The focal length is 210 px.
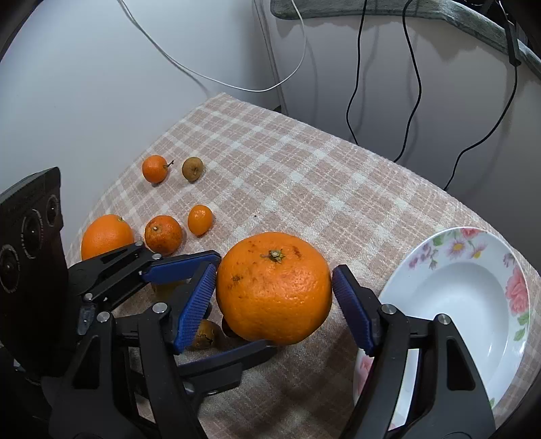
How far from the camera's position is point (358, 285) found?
9.1 centimetres

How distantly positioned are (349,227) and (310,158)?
83mm

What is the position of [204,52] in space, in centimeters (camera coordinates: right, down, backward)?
(-12.2, -29.0, -27.7)

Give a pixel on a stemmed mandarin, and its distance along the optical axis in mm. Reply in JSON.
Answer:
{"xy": [154, 169], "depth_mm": 227}

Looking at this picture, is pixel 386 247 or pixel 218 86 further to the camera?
pixel 218 86

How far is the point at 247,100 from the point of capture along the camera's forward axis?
16.23 inches

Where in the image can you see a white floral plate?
(463, 304)

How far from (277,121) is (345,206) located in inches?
5.86

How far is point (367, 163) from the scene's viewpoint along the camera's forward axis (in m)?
0.193

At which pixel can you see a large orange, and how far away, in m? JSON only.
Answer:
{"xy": [274, 287], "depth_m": 0.096}

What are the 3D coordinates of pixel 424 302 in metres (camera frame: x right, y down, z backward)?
(0.110, 0.065, -0.111)

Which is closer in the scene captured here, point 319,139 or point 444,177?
point 319,139

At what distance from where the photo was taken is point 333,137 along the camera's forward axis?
218 mm

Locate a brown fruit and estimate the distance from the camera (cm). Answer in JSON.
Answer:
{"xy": [192, 169], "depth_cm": 21.8}

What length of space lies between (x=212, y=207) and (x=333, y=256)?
12.8cm

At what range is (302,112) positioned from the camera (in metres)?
0.473

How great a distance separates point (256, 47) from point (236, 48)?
52 millimetres

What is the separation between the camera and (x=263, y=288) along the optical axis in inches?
3.79

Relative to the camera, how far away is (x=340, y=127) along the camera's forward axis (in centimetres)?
42.2

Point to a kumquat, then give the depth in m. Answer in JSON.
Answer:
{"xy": [200, 220], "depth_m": 0.183}

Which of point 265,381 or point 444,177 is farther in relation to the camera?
point 444,177

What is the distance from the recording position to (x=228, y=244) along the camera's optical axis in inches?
7.09
